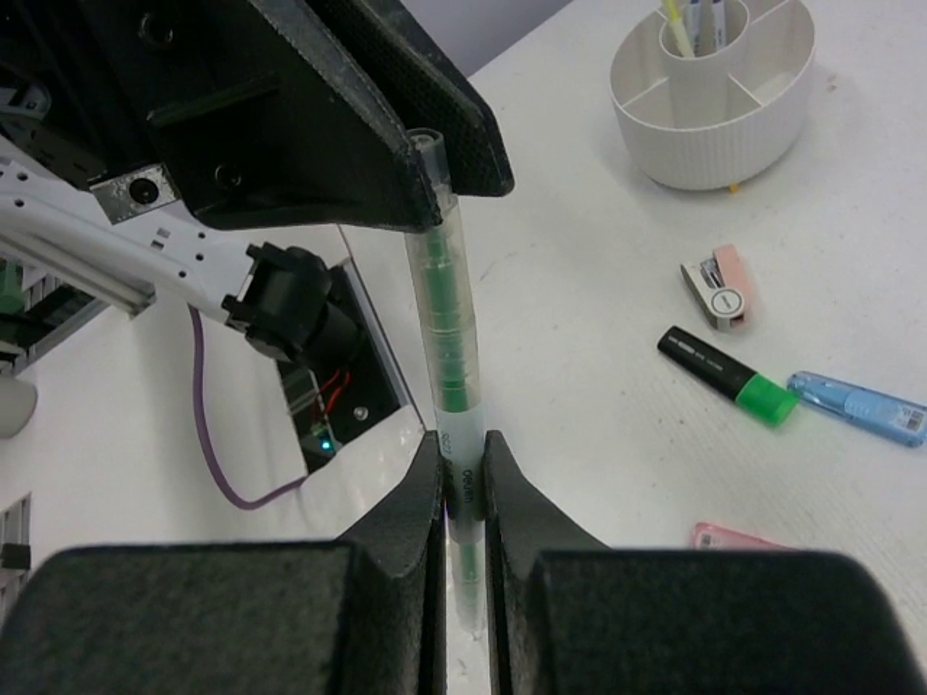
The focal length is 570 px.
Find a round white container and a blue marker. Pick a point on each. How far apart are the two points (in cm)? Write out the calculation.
Round white container: pixel (710, 115), depth: about 44.5 cm
Blue marker: pixel (892, 419), depth: about 36.2 cm
Gap across the image: about 24.5 cm
Depth gap = 44.5 - 36.2 = 8.3 cm
Total distance = sqrt(gap across the image^2 + depth gap^2) = sqrt(24.5^2 + 8.3^2) = 25.9 cm
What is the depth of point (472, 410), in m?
0.12
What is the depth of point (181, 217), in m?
0.43
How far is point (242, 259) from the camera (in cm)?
45.0
